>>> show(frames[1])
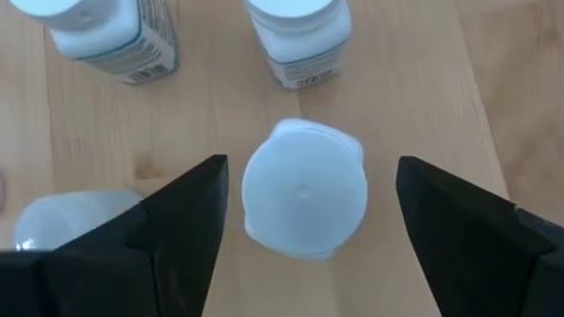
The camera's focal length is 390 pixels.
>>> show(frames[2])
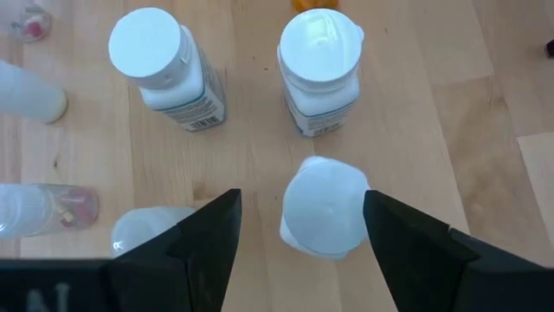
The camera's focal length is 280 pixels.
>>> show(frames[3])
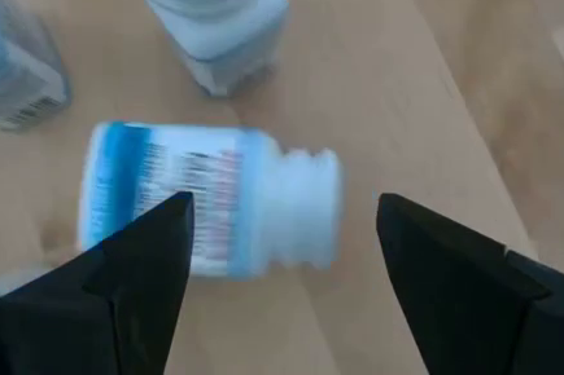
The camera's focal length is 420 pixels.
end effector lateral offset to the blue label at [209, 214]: Left by 0.9 inches
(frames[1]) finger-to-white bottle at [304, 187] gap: 0.3 inches
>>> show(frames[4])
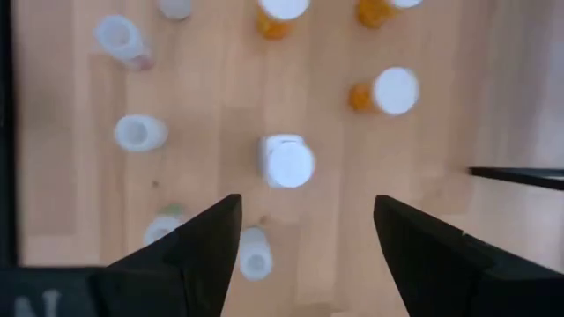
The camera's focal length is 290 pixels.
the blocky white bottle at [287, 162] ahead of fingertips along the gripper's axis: 5.0 inches
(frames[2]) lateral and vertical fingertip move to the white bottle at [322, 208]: Right by 0.3 inches, then down by 0.2 inches
